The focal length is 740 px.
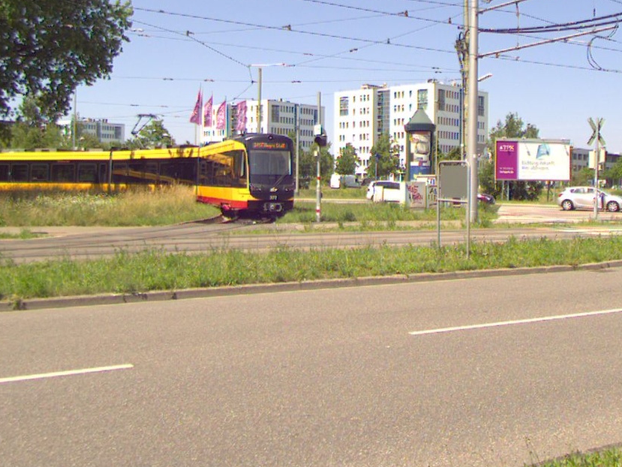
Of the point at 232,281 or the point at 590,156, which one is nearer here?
the point at 232,281

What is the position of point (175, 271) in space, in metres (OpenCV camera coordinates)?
(-1.94, 0.51, 10.66)

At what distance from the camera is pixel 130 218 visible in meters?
23.4

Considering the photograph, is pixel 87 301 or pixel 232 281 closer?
pixel 87 301

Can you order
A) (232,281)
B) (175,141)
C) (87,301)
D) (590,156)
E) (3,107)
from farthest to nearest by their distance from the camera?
(175,141) > (3,107) > (590,156) > (232,281) > (87,301)

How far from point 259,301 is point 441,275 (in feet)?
13.0

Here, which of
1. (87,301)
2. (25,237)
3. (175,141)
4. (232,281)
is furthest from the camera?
(175,141)

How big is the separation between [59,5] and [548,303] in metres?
32.1

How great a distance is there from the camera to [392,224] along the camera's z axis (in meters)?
23.3

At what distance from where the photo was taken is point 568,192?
4599 cm

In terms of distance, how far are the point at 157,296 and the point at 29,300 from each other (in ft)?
5.11

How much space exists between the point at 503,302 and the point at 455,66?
25.4 metres

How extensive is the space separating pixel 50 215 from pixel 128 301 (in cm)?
1391

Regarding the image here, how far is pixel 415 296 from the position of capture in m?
9.74

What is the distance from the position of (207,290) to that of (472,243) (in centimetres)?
691

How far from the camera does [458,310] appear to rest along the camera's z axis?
8809 millimetres

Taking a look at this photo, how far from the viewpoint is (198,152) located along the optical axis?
4235cm

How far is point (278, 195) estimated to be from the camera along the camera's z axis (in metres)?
31.1

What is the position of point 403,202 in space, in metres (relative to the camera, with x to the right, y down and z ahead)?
(3.88, -1.27, 30.97)

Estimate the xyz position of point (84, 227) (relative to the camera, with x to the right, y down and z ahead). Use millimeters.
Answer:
(-6204, -189, 20346)

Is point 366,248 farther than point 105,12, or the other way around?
point 105,12

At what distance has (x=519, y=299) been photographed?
9.70 m

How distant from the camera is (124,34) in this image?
40129mm
